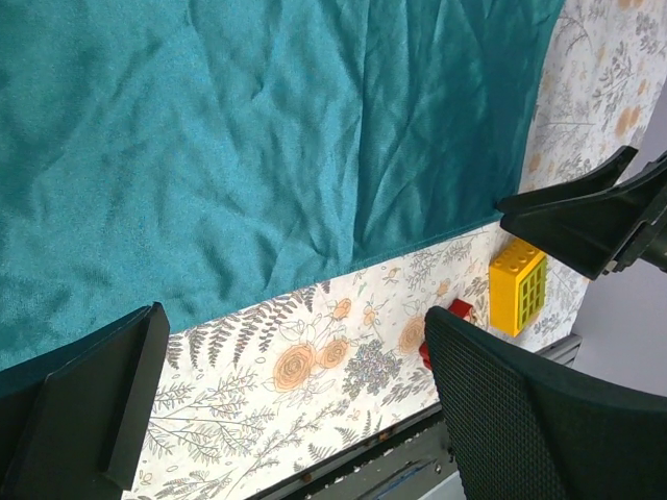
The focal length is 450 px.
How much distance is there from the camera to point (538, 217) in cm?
35.9

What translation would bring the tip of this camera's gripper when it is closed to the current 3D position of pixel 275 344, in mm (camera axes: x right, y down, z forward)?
(-27, 46, 163)

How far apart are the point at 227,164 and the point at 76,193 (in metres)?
0.08

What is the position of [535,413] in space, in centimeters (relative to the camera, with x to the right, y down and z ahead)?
(3.5, 2.9, 8.1)

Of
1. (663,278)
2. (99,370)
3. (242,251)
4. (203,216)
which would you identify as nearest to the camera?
(99,370)

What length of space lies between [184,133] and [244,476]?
260 millimetres

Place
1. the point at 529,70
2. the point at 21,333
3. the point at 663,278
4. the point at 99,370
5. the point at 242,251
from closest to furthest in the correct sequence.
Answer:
the point at 99,370 → the point at 21,333 → the point at 242,251 → the point at 529,70 → the point at 663,278

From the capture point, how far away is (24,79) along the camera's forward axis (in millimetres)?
165

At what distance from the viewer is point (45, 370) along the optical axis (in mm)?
84

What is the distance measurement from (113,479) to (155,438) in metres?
0.18

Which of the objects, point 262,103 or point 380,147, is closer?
point 262,103

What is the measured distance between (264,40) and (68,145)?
0.11 metres

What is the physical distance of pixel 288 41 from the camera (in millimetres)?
239

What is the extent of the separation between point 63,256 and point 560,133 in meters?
0.50

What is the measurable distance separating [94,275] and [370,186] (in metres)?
0.19

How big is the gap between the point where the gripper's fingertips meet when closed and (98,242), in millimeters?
115

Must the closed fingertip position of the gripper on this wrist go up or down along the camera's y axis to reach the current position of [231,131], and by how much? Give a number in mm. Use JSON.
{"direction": "up", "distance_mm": 83}

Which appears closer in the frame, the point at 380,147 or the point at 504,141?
the point at 380,147

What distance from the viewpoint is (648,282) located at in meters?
0.79

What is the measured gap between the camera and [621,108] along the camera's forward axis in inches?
23.92

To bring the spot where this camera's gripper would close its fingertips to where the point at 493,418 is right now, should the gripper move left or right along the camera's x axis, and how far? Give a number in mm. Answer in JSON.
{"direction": "right", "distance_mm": 48}

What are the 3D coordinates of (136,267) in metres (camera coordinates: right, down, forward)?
(-0.101, 0.009, 0.220)

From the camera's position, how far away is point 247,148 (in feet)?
0.80

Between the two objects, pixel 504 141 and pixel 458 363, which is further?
pixel 504 141

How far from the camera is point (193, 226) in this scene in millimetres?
236

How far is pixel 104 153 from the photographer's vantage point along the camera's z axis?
0.635 ft

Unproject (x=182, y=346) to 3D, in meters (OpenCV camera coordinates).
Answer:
(-0.089, 0.057, 0.258)
